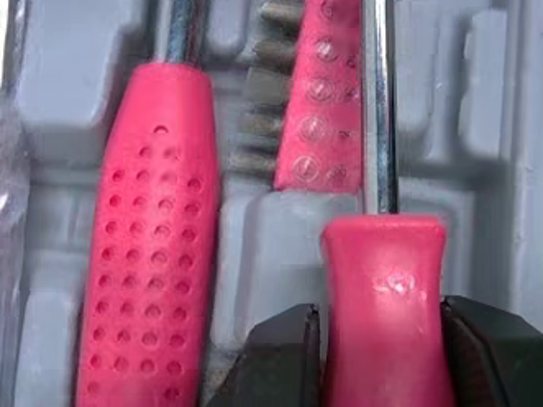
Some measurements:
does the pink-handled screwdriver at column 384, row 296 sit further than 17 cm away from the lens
no
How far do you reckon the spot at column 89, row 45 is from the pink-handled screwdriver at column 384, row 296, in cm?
7.6 cm
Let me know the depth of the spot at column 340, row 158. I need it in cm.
11.6 cm
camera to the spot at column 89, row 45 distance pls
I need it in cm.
12.8 cm
